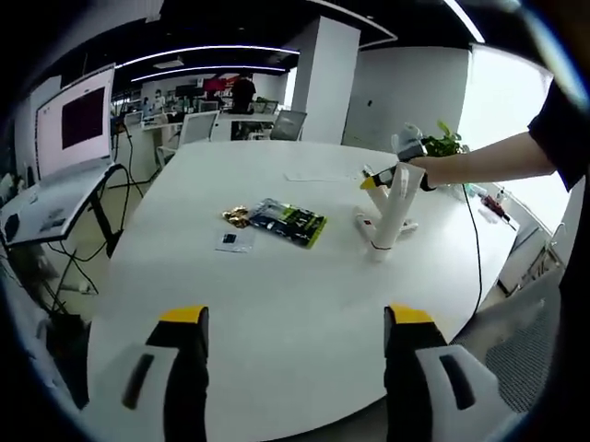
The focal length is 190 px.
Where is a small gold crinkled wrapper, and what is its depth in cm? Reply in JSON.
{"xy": [236, 216], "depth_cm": 39.6}
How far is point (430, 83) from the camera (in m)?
1.784
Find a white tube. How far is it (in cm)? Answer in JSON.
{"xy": [408, 175], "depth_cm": 25.0}
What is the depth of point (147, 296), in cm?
20.8
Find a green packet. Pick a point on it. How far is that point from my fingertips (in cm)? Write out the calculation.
Where the fingertips would meet: pixel (295, 296), depth ≈ 12.4 cm
Green packet: pixel (298, 225), depth ≈ 39.9 cm
Ahead = object depth - fingertip depth = 39.9 - 12.4 = 27.5 cm
Right of the fingertips ≈ 0.1 cm
Down from the fingertips ≈ -4.2 cm
Straight-line distance = sqrt(ahead^2 + right^2 + down^2) = sqrt(27.5^2 + 0.1^2 + (-4.2)^2) = 27.8 cm
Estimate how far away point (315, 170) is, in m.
0.703
